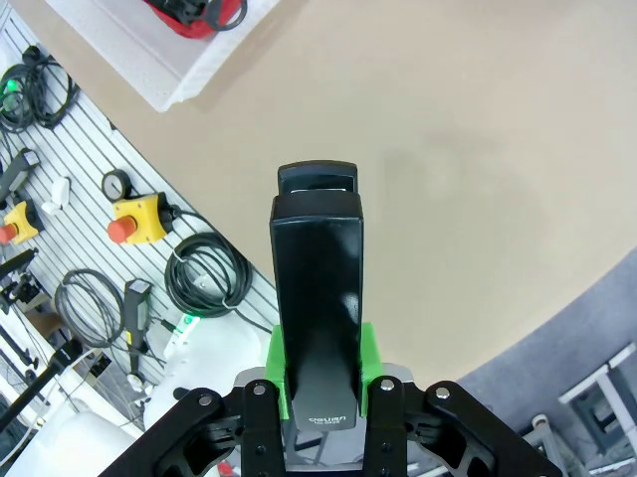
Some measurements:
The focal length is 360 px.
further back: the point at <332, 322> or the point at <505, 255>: The point at <505, 255>
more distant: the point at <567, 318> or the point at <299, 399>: The point at <567, 318>
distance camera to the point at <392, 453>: 0.077 m
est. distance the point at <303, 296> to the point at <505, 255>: 0.355 m
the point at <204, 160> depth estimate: 0.395 m
